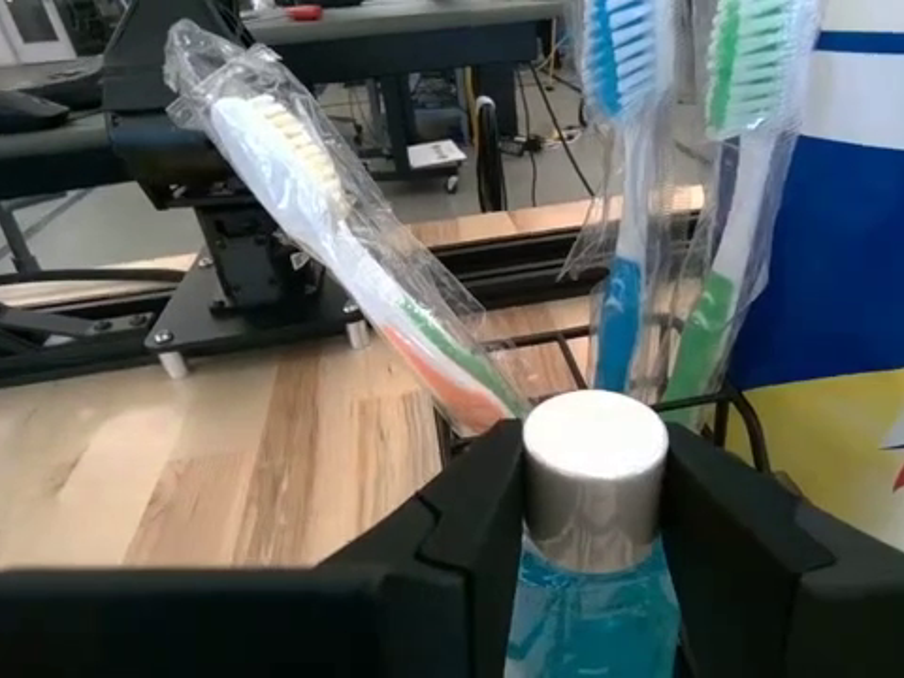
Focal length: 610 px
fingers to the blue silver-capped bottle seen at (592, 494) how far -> 2.1 cm.
